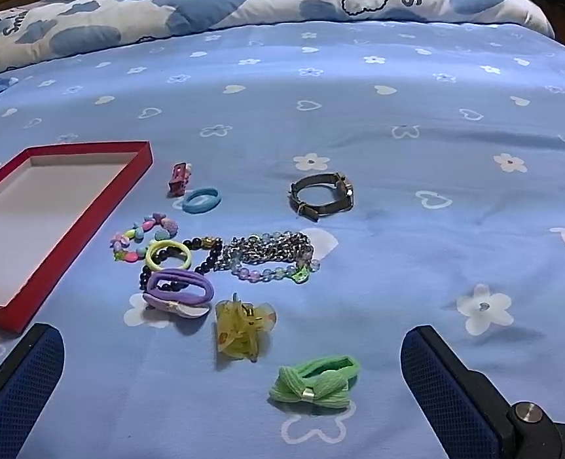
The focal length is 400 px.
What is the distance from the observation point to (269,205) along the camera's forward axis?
0.383 m

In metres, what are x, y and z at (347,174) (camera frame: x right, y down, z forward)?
(0.070, -0.057, 0.418)

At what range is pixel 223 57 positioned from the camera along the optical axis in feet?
2.546

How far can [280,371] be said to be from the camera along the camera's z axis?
22.1cm

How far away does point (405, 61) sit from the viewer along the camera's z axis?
2.300ft

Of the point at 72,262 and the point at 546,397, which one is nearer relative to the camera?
the point at 546,397

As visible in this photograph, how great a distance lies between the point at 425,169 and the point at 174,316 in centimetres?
30.0

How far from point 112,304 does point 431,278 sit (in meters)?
0.244

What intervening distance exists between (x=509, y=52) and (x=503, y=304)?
0.785 m

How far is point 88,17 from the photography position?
94.9cm

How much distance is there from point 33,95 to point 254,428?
850 millimetres

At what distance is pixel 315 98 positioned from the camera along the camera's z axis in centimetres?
57.5

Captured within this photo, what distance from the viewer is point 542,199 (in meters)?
0.361

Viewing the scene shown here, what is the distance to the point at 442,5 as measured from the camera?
0.970m

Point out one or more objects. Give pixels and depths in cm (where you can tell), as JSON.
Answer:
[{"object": "yellow flower clip", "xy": [241, 327], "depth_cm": 25.0}, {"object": "red tray", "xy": [91, 212], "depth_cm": 34.5}, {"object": "watch", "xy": [321, 192], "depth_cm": 39.2}, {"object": "green bow tie", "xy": [314, 382]}]

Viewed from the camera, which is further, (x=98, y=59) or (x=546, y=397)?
(x=98, y=59)

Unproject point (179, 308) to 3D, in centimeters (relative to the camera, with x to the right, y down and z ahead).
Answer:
(-7.0, 5.6, 27.0)
